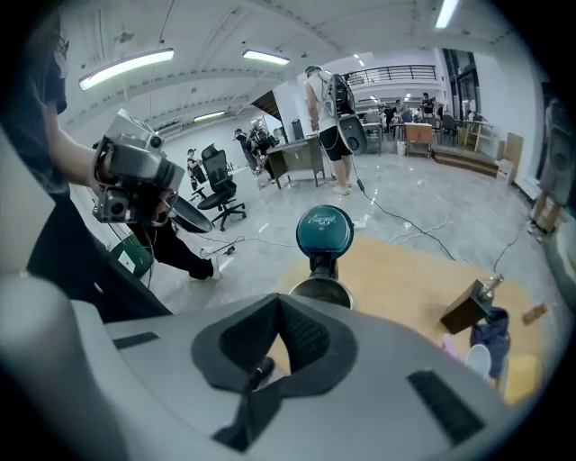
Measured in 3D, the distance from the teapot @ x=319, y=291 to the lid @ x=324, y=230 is 4 inches.
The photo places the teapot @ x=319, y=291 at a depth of 8 inches.
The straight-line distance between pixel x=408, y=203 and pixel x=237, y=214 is 94 inches.
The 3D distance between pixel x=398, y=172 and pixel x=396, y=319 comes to 100 inches.
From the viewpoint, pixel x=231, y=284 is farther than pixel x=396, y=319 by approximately 33 inches.
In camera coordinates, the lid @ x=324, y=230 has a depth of 8 inches.
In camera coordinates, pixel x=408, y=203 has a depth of 46 inches.
